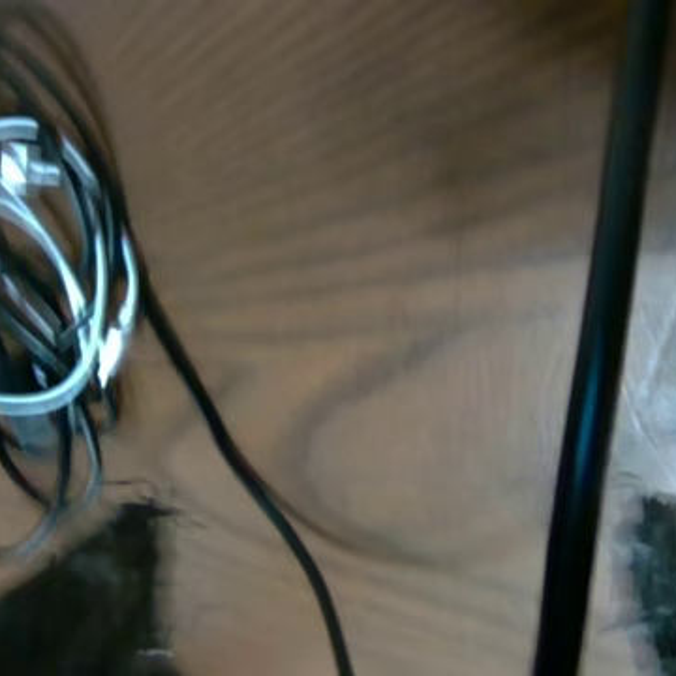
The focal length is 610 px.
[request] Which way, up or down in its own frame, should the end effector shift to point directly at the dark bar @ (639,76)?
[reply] It's up in the gripper's frame.
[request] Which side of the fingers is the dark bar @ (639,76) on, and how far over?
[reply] Approximately 41 mm to the right.
